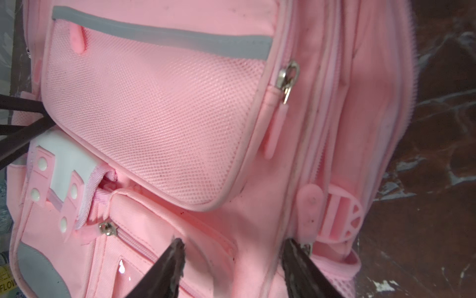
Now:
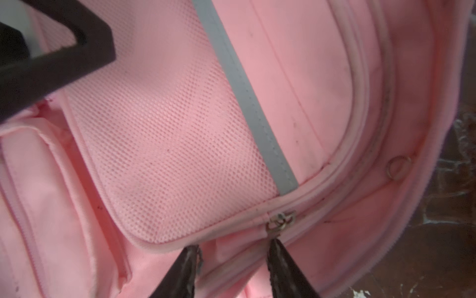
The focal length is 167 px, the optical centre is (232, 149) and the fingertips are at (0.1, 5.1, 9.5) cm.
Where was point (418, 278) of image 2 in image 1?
[469, 256]
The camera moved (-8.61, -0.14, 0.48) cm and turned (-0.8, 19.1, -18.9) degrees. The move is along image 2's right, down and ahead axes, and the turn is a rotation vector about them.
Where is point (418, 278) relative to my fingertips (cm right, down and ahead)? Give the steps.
Same point in image 1: (469, 256)
Lens distortion: small
Corrected for the turn = (469, 256) rotated by (0.8, -19.1, 18.9) degrees = (322, 269)
Shift in x = 322 − 418 = -96 px
Pixels from centre = 322 − 232 = 90 px
Depth = (focal length × move right − pixels from centre × move ahead) / shift = (167 × (-8.61) − 90 × 0.48) / (-96) = (-1437.87 − 43.2) / (-96) = -1481.07 / (-96) = 15.4 cm
Right of the camera ≈ 17.2 cm
Down from the camera ≈ 11.0 cm
Offset = (right, down, depth) − fingertips = (17.2, 11.0, 15.4) − (0.1, 5.1, 9.5) = (17.1, 5.9, 5.9) cm
Between the fingers? no
